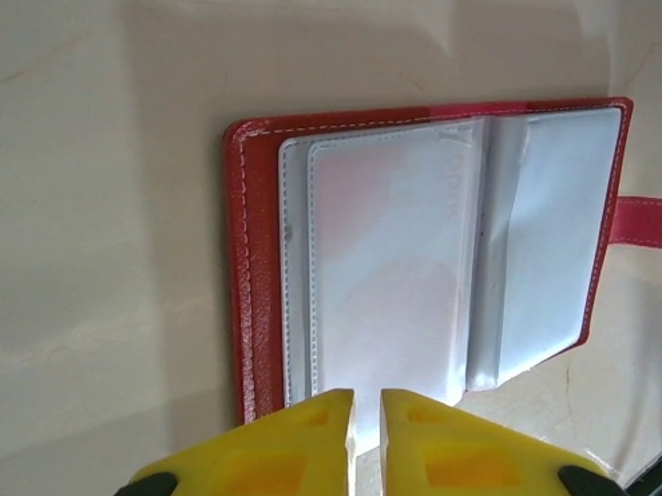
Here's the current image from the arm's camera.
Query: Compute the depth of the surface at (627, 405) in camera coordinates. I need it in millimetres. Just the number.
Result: 289
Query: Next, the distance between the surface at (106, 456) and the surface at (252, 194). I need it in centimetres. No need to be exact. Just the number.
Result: 7
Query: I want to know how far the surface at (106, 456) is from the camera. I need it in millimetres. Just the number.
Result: 123
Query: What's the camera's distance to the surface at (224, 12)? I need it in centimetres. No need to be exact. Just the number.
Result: 10
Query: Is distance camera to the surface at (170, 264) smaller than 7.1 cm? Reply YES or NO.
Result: NO
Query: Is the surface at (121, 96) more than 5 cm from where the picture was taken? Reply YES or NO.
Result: YES
